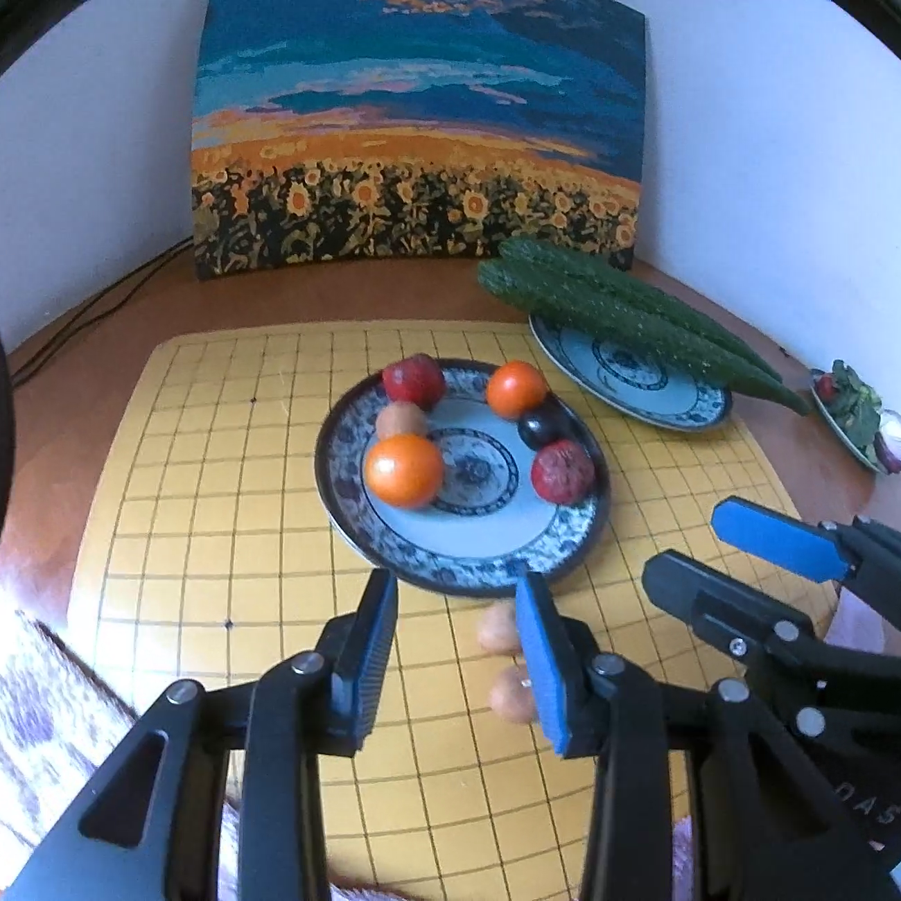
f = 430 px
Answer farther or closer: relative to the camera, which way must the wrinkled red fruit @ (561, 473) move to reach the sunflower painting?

farther

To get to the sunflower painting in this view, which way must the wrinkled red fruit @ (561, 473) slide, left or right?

left

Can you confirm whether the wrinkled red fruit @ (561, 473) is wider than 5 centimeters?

no

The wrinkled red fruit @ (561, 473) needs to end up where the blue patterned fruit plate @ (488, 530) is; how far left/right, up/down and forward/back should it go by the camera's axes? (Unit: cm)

left by 3.3 centimeters; down by 2.7 centimeters; forward by 0.5 centimeters

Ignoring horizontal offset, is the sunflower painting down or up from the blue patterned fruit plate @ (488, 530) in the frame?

up

